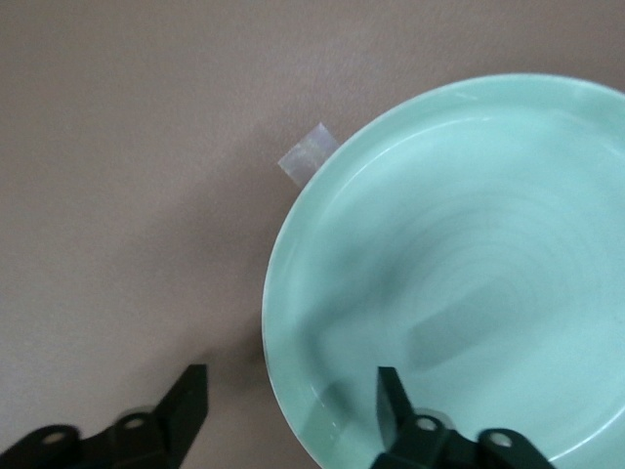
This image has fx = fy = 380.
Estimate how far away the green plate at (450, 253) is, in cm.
15.2
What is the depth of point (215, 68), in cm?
14.3
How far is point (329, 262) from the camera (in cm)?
15.0
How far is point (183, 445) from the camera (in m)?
0.130
